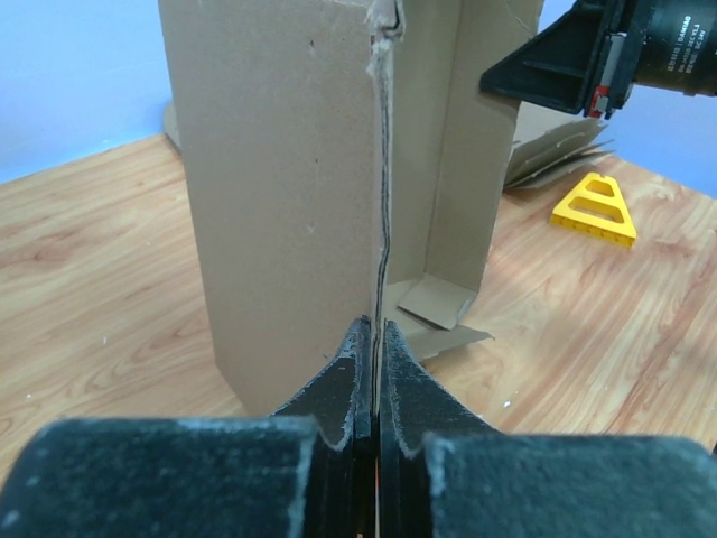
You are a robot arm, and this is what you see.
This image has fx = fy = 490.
How much distance separates the camera from the surface at (214, 232)? Round it.
=> 27 cm
Tell me the distance from the viewpoint to the surface at (549, 277). Round it.
=> 49 cm
Can you tell how far the surface at (524, 391) is from the camera? Round it.
=> 39 cm
How far away from the viewer does the surface at (401, 80) sit? Round it.
=> 35 cm
Give the depth of the surface at (242, 287) relative to the camera. Round it.
=> 26 cm
